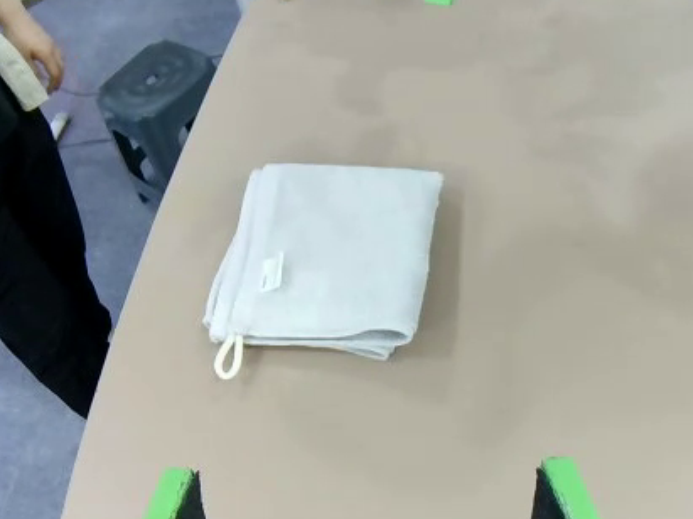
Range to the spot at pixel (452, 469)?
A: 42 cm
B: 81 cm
A

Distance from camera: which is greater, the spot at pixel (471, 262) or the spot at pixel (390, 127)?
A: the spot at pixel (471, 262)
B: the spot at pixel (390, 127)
B

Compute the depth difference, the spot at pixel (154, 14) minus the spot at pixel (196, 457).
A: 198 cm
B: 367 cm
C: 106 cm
A

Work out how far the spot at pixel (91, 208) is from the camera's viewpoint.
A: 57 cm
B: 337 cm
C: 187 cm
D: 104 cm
C

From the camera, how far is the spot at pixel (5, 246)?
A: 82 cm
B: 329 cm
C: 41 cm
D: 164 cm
A

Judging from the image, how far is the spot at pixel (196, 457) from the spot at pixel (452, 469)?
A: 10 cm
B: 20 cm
B

